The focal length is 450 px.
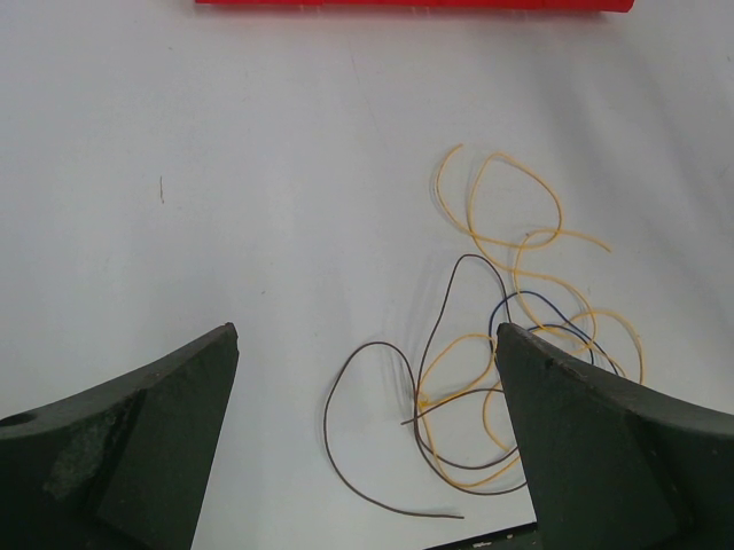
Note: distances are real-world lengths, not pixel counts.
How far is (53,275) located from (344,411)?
0.25 metres

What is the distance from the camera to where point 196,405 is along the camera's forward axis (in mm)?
113

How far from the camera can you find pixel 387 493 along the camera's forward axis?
1.146 feet

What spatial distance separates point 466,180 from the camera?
440mm

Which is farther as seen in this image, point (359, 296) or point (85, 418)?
point (359, 296)

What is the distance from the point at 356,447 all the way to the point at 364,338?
0.285 feet

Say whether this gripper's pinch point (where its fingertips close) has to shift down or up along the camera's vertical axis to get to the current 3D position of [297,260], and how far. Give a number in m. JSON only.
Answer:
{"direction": "up", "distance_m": 0.033}

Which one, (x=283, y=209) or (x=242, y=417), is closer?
(x=242, y=417)

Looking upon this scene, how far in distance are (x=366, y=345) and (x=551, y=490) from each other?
274 mm

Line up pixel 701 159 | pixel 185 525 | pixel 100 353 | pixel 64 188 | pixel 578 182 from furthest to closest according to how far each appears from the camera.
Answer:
pixel 701 159
pixel 578 182
pixel 64 188
pixel 100 353
pixel 185 525

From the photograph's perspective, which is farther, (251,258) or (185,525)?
(251,258)

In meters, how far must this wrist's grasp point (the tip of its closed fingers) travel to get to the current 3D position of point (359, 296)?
0.24

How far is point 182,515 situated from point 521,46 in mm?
554

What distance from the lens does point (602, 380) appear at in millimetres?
94

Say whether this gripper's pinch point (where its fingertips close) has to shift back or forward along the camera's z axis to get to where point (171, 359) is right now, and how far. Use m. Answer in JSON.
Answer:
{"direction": "back", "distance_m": 0.038}

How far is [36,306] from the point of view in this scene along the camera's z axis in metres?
0.33

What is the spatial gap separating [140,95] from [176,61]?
49mm

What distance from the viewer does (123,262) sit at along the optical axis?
35.4cm

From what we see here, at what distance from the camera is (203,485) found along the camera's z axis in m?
0.12

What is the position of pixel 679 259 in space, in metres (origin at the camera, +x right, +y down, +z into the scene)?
(0.325, -0.020, 0.467)

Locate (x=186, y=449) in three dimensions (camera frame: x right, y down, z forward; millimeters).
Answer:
(-45, 41, 107)

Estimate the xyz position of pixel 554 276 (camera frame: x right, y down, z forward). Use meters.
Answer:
(0.177, -0.002, 0.431)

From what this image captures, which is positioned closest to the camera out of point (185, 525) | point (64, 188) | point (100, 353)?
point (185, 525)

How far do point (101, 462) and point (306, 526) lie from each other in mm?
300

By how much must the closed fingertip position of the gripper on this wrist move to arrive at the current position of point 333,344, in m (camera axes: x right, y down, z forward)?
(-0.029, 0.037, 0.222)

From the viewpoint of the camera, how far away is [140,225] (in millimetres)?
365

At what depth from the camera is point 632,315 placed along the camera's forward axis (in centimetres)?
43.7
